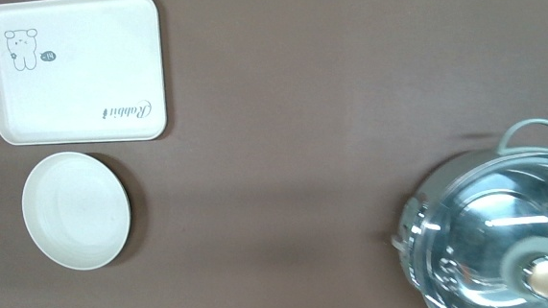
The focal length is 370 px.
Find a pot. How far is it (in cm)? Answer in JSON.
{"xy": [518, 254], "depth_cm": 38.2}
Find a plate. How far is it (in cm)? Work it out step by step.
Pixel: (74, 209)
Edge pixels: (34, 168), (118, 253)
Apparent span = √((118 - 34)² + (253 - 168)²) = 120 px
Physical span ≈ 20.1 cm
Depth = focal length × physical span / apparent span = 370 × 20.1 / 120 = 62.0 cm
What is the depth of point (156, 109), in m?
0.58
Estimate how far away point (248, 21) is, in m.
0.54
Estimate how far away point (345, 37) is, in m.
0.53
